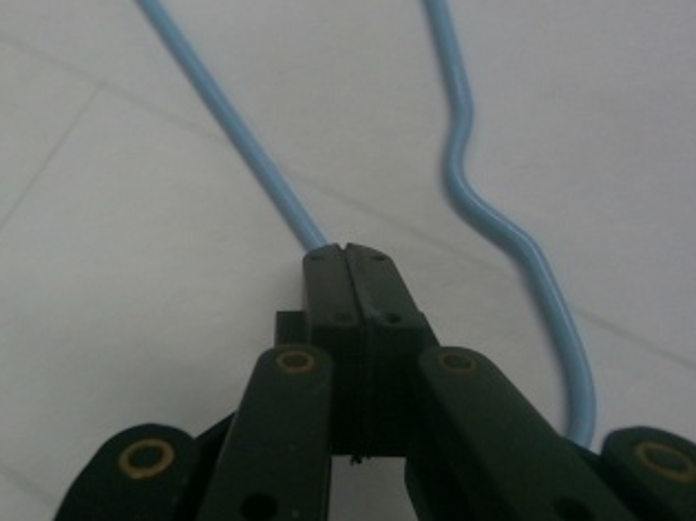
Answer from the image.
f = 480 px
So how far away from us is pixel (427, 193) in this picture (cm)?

12.0 cm

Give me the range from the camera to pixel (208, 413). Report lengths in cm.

10.4 cm

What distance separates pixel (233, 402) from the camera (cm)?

10.5 cm

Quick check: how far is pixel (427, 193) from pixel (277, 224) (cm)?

3.7 cm

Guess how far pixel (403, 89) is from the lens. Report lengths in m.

0.127 m

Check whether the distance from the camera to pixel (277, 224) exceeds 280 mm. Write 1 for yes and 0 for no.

0

